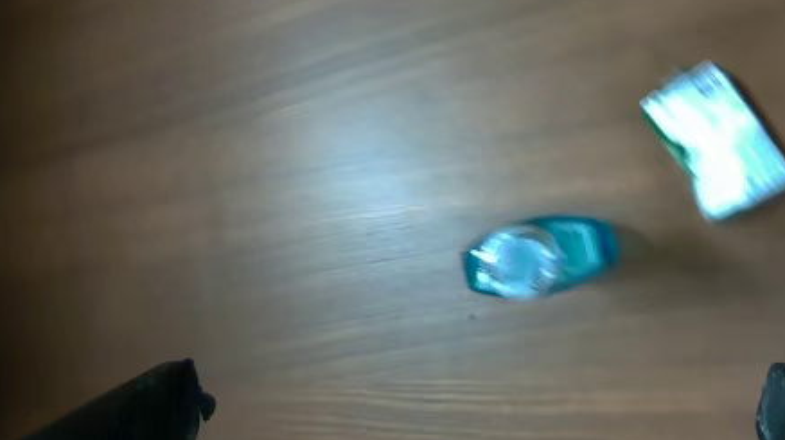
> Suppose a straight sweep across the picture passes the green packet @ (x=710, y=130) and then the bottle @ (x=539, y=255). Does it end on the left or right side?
left
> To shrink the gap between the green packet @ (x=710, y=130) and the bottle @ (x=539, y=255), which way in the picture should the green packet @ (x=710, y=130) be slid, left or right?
left
